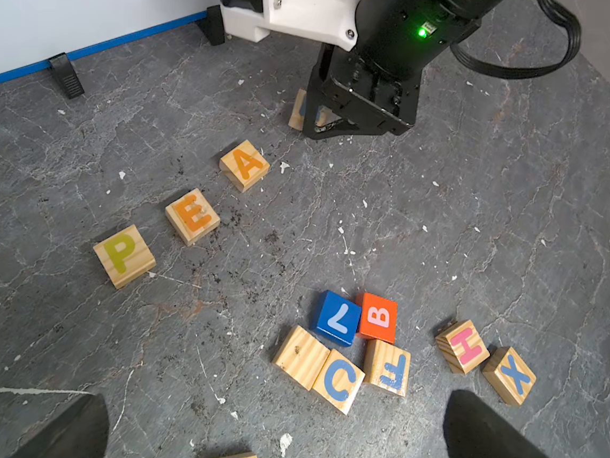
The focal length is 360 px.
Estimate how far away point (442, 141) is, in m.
0.38
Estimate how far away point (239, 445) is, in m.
0.23
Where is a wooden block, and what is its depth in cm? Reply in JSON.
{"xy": [122, 252], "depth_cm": 24.4}
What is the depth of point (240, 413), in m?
0.24
